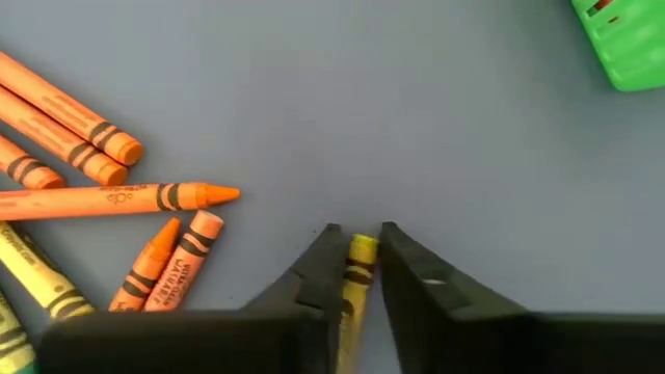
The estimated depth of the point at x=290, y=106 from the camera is 4.3 inches.
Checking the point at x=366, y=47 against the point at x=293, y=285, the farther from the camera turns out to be the point at x=366, y=47.
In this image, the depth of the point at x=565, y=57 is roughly 4.3 inches.
